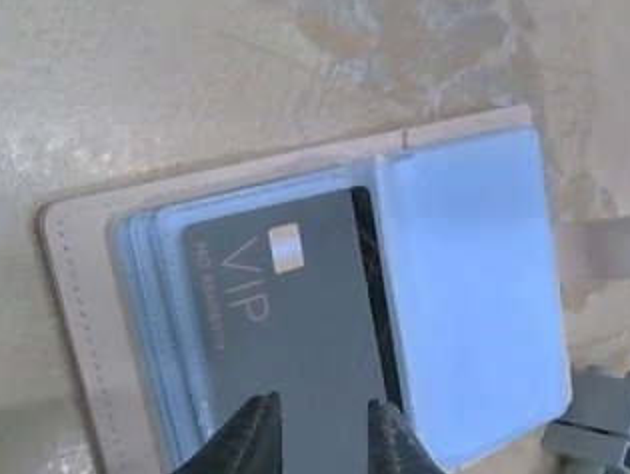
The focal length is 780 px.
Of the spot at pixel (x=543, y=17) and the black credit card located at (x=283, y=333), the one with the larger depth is the spot at pixel (x=543, y=17).
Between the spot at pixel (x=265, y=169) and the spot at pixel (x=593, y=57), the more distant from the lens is the spot at pixel (x=593, y=57).
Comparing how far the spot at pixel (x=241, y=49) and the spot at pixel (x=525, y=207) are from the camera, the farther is the spot at pixel (x=525, y=207).
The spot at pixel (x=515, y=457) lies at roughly 25.9 centimeters from the camera.
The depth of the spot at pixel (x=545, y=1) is 26.2 centimeters.
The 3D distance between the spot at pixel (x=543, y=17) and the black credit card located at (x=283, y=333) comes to 14.7 centimeters.
